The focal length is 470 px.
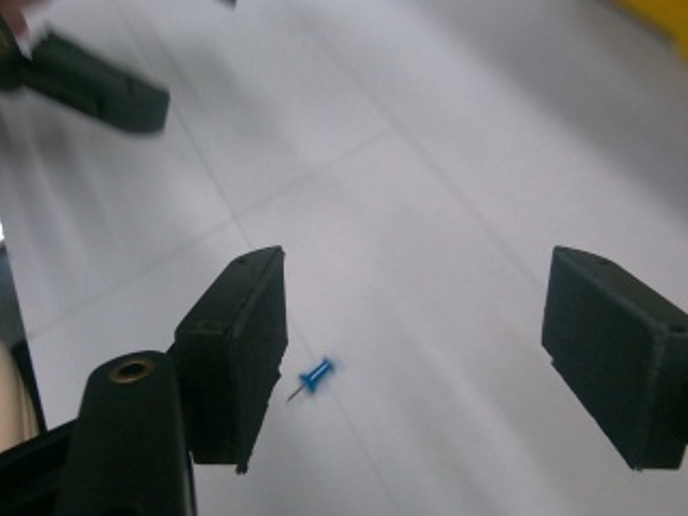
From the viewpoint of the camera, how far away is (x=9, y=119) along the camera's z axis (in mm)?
284

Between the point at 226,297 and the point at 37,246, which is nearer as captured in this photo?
the point at 226,297

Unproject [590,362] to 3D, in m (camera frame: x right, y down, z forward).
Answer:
(0.046, 0.020, 0.085)

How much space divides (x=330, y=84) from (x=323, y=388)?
16.2cm

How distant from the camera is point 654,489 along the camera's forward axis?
0.149 meters

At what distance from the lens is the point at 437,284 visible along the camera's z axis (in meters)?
0.194

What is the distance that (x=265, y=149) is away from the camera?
0.796ft

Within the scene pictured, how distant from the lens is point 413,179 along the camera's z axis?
0.219 m

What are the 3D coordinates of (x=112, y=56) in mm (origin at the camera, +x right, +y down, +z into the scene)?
(-142, -124, 296)

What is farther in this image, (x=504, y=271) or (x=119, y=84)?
(x=504, y=271)

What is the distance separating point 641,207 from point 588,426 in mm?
97

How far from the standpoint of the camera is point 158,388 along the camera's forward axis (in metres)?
0.065

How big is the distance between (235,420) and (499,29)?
25.8 cm

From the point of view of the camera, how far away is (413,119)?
23.5 centimetres

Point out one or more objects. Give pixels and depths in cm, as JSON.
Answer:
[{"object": "small blue plastic-headed push pin", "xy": [314, 379], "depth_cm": 18.1}]

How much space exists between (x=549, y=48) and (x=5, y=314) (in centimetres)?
129.0

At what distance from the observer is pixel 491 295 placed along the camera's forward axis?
18.8cm
